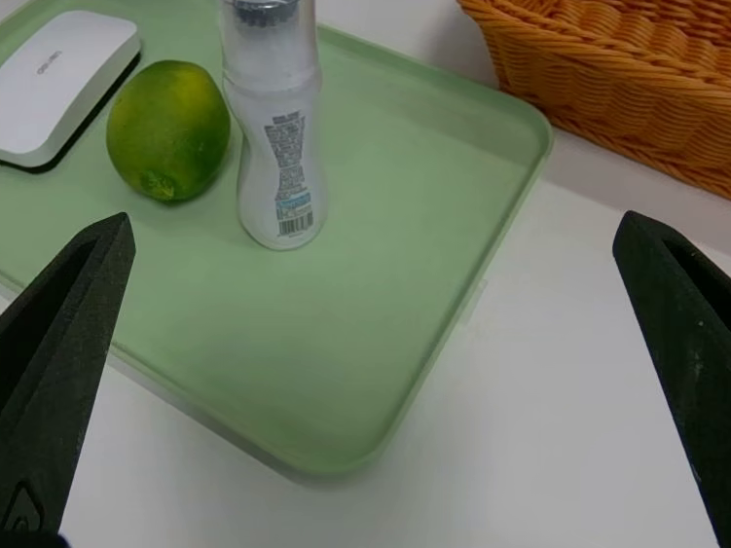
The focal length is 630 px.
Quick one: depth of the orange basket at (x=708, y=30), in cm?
42.9 cm.
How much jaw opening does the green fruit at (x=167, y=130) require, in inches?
2.5 in.
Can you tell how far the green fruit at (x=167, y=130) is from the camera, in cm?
32.3 cm.
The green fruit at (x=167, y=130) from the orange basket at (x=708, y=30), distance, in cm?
37.1 cm.
